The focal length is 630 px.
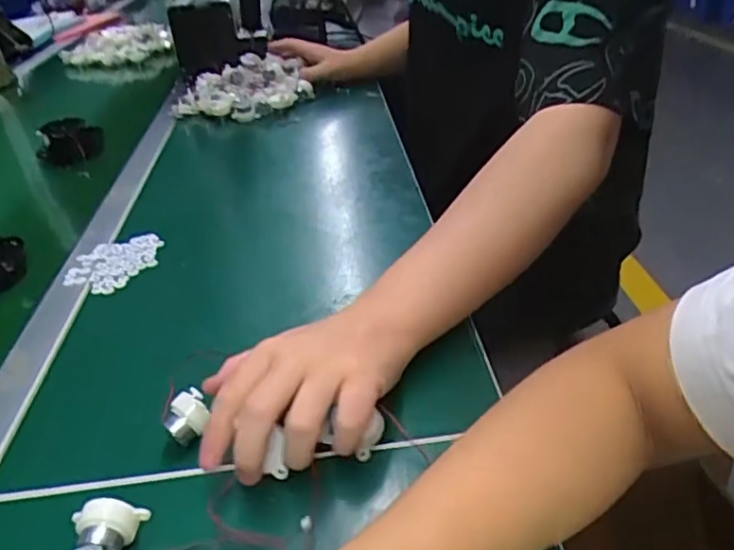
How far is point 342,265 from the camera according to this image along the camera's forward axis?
0.61 meters

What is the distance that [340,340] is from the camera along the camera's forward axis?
1.387 feet

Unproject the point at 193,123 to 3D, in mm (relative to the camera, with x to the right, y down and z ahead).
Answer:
(-265, -232, 968)

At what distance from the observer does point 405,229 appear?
26.15 inches

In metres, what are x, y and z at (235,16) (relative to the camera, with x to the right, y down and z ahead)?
(-0.207, -0.410, 1.002)

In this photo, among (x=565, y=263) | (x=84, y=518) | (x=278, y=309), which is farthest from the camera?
(x=565, y=263)

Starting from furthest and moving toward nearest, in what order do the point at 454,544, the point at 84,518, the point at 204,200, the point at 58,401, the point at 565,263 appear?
the point at 565,263 > the point at 204,200 > the point at 58,401 > the point at 84,518 > the point at 454,544

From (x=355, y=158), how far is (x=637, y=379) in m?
0.51

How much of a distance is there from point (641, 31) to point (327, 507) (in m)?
0.52

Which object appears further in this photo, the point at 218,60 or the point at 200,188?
the point at 218,60

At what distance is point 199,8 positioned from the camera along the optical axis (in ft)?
3.27

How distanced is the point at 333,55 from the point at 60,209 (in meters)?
0.87

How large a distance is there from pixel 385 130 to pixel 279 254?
29.5cm

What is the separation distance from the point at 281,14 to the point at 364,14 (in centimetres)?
45.0

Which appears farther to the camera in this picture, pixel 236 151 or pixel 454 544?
pixel 236 151

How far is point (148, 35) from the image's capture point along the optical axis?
1332 millimetres

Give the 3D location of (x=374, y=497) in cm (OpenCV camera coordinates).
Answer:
(0.5, 14.3, 40.5)

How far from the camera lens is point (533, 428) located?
34.5 centimetres

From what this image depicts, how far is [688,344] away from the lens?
324 millimetres

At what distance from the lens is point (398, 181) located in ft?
2.44

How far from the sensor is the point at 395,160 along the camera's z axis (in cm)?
77.9

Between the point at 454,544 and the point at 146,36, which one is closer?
the point at 454,544

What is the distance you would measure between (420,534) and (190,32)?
37.56 inches
